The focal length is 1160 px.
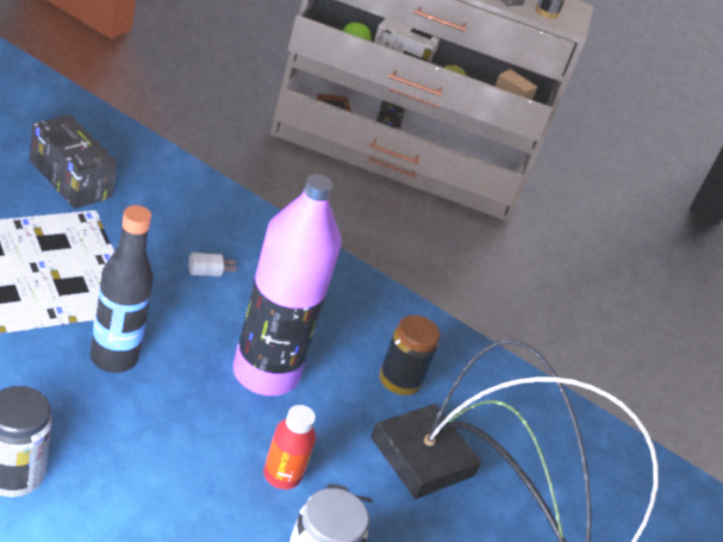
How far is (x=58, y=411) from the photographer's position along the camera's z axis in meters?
1.38

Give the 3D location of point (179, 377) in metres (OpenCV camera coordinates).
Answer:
(-0.228, 0.133, 1.463)

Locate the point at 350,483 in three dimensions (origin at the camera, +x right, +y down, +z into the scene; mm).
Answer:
(-13, 255, 1403)

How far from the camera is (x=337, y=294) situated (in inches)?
65.00

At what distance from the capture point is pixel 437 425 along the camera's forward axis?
1430 mm

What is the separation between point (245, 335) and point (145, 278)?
152 millimetres

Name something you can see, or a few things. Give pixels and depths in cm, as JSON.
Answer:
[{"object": "jar", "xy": [16, 441], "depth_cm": 121.4}, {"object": "bottle", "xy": [288, 292], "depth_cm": 136.2}]

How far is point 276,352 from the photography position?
1425 mm

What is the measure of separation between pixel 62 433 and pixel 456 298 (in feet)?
5.60

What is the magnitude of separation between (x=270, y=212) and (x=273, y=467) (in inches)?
20.02

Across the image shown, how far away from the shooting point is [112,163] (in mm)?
1641

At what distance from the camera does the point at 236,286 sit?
5.290ft

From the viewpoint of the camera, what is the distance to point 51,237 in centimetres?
159.5

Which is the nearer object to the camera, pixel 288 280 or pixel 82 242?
pixel 288 280

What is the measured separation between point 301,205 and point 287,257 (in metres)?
0.06

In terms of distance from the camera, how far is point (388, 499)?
1.40 m
